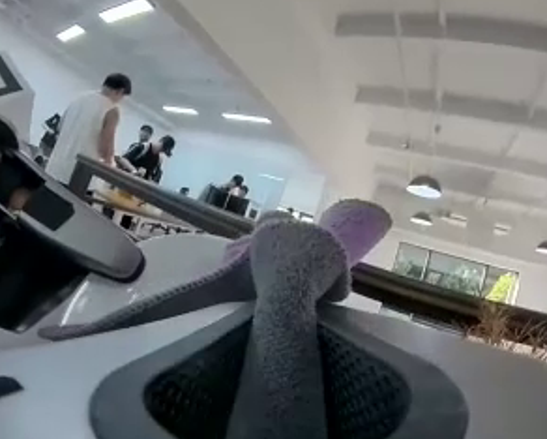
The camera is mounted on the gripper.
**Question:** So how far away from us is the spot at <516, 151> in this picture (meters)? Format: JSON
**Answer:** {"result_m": 4.138}

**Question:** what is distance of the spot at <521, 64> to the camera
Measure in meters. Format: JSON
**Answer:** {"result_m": 2.455}

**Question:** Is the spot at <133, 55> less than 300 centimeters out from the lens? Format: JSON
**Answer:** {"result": false}

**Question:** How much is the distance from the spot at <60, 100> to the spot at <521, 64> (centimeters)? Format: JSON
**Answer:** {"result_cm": 863.2}

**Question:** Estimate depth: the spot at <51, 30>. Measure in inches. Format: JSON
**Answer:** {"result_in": 173.9}

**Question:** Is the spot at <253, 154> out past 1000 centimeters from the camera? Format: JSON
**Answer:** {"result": false}

